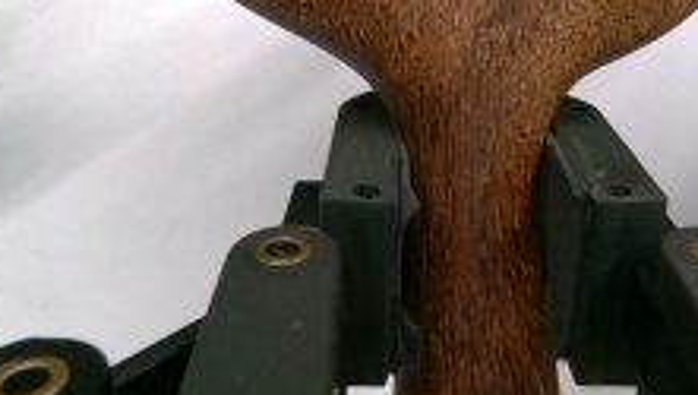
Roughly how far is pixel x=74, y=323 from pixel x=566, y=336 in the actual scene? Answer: 163 millimeters
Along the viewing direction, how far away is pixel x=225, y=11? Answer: 314 millimeters
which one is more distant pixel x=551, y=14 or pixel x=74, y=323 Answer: pixel x=74, y=323
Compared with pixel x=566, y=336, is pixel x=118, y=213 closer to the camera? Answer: no
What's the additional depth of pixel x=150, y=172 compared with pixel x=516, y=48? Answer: 159 millimeters
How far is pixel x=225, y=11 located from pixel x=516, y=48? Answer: 250 millimeters
